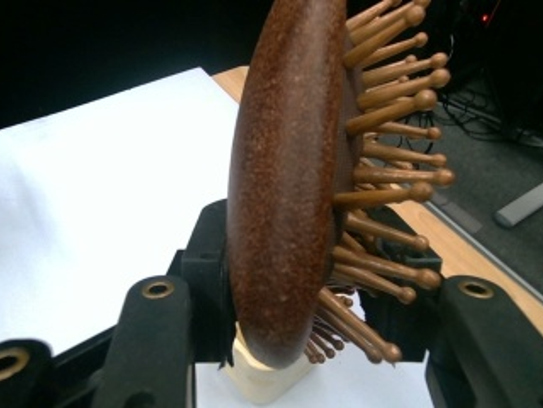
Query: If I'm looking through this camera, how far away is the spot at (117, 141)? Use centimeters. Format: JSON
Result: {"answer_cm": 49.1}
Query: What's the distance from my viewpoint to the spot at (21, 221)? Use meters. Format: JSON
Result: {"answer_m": 0.401}
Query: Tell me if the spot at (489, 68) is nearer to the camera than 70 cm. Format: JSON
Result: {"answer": false}
